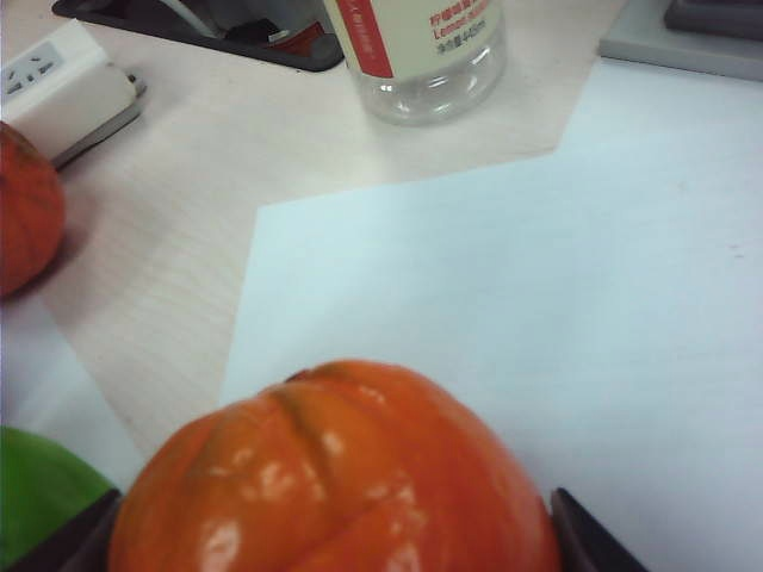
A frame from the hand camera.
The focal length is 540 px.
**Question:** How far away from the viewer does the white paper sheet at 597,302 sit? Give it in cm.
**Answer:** 15.7 centimetres

